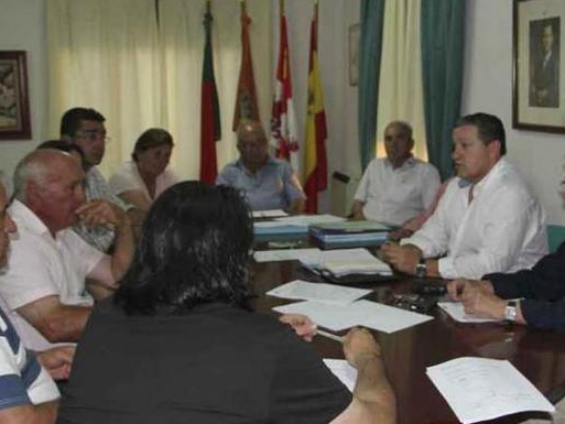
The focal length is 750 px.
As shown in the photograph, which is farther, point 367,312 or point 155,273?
point 367,312

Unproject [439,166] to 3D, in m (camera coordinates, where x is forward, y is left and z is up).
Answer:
(4.55, -0.97, 0.28)

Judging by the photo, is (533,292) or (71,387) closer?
(71,387)

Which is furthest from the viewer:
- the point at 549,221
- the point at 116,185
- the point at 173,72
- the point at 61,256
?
the point at 173,72

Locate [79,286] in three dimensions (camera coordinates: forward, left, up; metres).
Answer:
(2.50, 0.66, -0.25)

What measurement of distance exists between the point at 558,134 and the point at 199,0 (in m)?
3.34

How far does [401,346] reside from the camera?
6.08 ft

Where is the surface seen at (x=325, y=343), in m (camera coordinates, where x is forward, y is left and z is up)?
(1.88, -0.11, -0.33)

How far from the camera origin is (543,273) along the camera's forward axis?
2499 mm

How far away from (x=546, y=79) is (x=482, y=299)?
6.01 ft

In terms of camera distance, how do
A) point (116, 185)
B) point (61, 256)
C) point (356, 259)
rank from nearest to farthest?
point (61, 256), point (356, 259), point (116, 185)

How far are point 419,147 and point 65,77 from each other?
267cm

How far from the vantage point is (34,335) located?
2178mm

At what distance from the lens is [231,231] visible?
4.49 ft

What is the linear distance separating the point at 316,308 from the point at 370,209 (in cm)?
284

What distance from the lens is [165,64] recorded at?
585cm

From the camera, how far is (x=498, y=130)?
316cm

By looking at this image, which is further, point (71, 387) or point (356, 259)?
point (356, 259)

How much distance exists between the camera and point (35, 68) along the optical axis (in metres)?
5.73

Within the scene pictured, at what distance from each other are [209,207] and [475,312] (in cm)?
100

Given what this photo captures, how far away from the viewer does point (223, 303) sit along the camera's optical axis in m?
1.34

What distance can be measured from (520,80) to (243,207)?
2766 millimetres

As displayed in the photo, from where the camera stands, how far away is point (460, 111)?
4385mm
